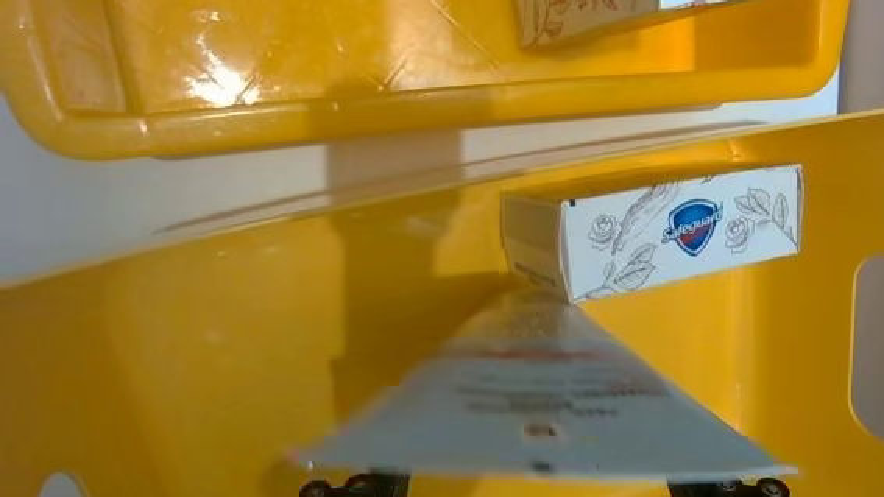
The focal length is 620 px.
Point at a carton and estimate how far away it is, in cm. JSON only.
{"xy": [655, 239], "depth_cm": 20.2}
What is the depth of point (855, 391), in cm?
27.5
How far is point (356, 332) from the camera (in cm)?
25.0
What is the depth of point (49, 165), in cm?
20.5
